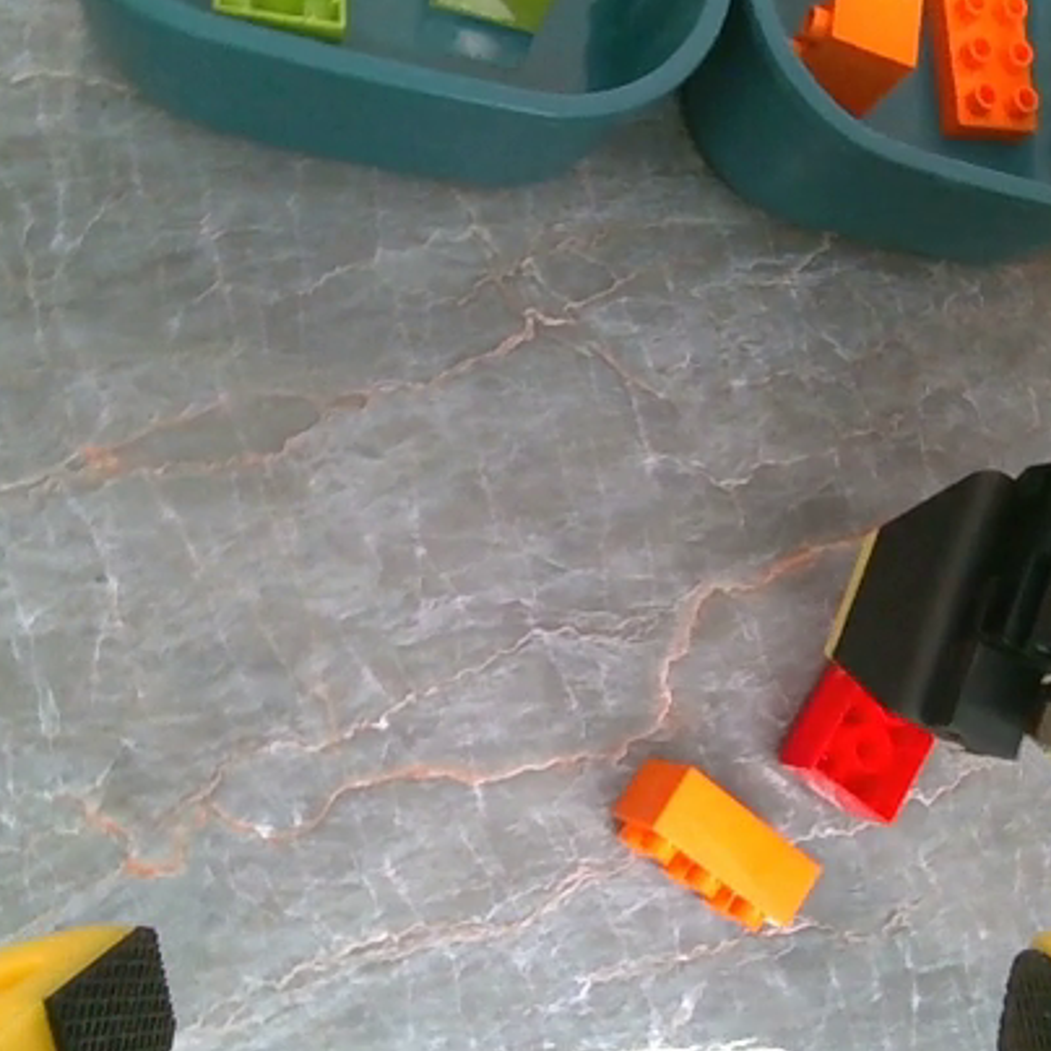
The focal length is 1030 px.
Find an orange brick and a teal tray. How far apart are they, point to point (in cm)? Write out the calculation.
Orange brick: at (716, 846), depth ≈ 26.6 cm
Teal tray: at (433, 92), depth ≈ 22.2 cm
Offset in the image plane ≈ 18.7 cm
Depth offset = 26.6 − 22.2 = 4.4 cm
Total distance = √(offset in the image plane² + depth offset²) = √(18.7² + 4.4²) = 19.2 cm
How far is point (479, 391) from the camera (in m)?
0.288
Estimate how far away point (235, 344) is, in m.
0.268
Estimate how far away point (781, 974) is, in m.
0.303
